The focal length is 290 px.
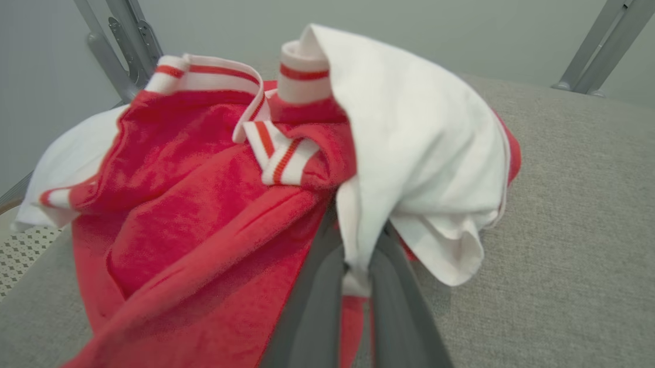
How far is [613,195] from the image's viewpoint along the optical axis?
18.1 cm

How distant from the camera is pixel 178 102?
12.8 centimetres

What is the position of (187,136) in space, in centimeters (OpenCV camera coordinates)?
(-6.4, -2.2, 13.4)

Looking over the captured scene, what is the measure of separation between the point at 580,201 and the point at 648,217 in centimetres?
4.6

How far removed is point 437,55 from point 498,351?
58.1 centimetres

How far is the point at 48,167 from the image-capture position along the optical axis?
0.158 metres

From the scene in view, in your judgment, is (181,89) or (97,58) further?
(97,58)

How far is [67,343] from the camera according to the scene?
0.148m

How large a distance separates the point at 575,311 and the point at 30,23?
86.9cm

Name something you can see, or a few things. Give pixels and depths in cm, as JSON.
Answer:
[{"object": "garment", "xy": [206, 199], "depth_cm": 11.5}]

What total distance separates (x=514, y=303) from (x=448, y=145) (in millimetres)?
109

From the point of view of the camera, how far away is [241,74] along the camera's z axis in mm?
151

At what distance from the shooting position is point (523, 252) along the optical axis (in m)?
0.158

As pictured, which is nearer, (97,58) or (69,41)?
(69,41)

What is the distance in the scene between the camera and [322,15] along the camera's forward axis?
585mm

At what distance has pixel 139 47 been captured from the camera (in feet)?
2.537

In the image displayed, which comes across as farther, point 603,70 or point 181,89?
point 603,70

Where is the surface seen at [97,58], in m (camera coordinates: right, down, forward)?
(-0.527, -0.288, 0.663)
